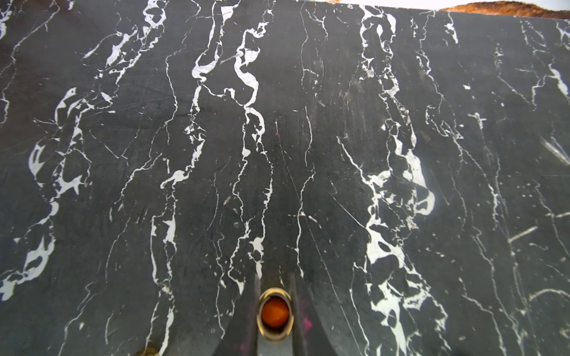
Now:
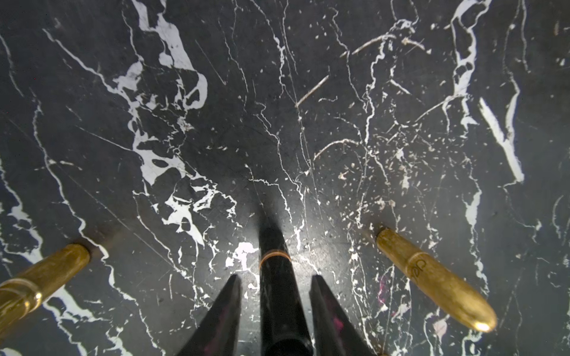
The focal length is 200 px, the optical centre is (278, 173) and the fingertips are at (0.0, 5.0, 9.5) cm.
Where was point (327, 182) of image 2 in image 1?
[548, 334]
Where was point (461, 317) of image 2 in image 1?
out of view
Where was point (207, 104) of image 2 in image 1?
[432, 214]
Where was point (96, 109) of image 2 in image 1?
[350, 190]
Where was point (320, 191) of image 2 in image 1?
[540, 342]
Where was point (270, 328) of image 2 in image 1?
out of view
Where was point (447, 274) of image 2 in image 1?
out of view
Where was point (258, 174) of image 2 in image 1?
[471, 293]
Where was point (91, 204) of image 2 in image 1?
[316, 261]
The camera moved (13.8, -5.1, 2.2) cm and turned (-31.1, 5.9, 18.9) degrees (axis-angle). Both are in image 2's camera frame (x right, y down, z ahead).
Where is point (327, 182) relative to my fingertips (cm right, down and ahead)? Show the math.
Same point in image 1: (548, 334)
Lens distortion: small
Without the rotation = (548, 334) rotated by (31.1, -5.9, -18.9) degrees = (483, 127)
Shift in x = 483 - 327 = 156 px
Pixels from centre = 483 - 278 = 205 px
Depth = (focal length * move right - pixels from centre * move ahead) / shift = (200 * 13.8 - 205 * 2.2) / 156 = (2760 - 451) / 156 = 2309 / 156 = 14.8 cm
Right of the camera = (x - centre x) * depth / focal length = (327 - 278) * 14.8 / 200 = 3.6 cm
Down from the camera = (y - centre y) * depth / focal length = (182 - 173) * 14.8 / 200 = 0.7 cm
Offset = (right, down, depth) - fingertips = (3.6, 0.7, 14.8) - (0.0, 5.0, 9.5) = (3.6, -4.3, 5.3) cm
Would closing now pinch that exact spot? no
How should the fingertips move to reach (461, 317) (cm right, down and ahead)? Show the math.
Same point in image 1: out of view, so can't triangulate
Depth ≈ 9.6 cm
Right of the camera ≈ 8.8 cm
Down from the camera ≈ 6.5 cm
Offset = (right, down, depth) - fingertips = (8.8, 6.5, 9.6) - (0.0, 5.0, 9.5) = (8.8, 1.5, 0.1) cm
Would closing now pinch that exact spot? no
